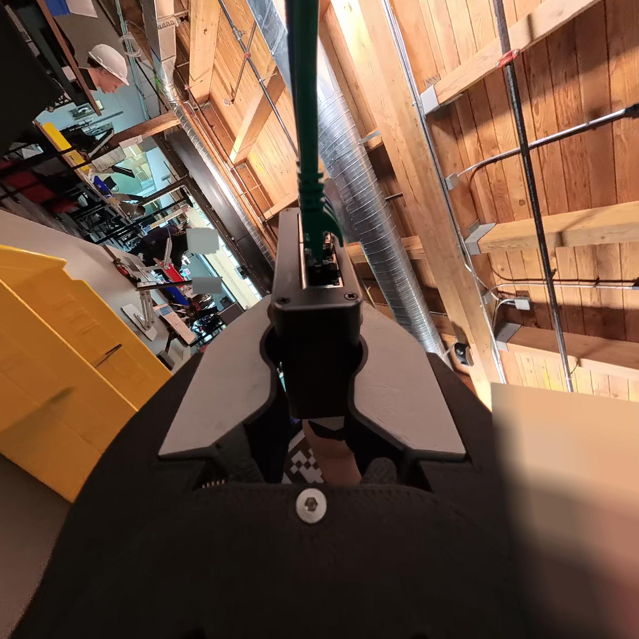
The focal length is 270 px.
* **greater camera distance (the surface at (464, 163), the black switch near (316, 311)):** surface at (464, 163)
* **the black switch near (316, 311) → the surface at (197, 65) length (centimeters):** 622
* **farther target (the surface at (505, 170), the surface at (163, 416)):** surface at (505, 170)
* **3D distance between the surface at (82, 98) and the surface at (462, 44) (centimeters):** 292
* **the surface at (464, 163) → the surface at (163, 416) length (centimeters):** 309
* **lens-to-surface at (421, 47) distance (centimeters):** 210
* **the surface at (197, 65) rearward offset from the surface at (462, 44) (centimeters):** 237
